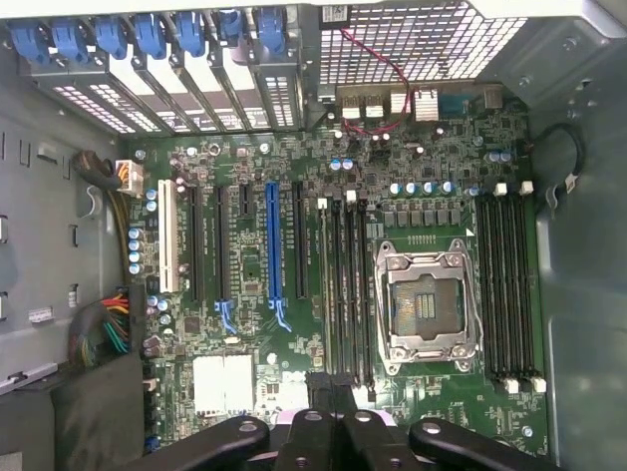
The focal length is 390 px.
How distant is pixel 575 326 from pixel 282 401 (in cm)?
21.7

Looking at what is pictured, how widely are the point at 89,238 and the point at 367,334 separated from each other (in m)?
0.211

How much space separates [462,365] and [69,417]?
0.262 m

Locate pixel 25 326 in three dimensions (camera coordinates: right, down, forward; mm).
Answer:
(-153, 48, 204)

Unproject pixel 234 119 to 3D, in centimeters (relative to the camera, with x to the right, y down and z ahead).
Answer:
(-5.7, -8.5, 28.6)

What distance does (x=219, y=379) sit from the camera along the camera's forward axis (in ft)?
0.963

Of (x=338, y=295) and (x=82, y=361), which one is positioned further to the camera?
(x=338, y=295)

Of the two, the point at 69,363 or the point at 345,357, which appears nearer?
the point at 69,363

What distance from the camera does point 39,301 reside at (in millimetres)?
215

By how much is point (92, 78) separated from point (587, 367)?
1.158 feet

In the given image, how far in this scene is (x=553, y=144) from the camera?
0.281m

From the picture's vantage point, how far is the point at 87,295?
0.854ft

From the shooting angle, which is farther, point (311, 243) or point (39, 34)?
point (311, 243)

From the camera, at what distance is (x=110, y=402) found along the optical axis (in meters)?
0.236

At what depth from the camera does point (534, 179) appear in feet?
1.008

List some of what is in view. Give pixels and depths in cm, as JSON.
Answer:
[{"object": "socket", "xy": [426, 305], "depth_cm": 30.2}]

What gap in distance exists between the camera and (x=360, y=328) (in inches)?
11.90

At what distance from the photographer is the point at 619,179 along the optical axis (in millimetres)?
224
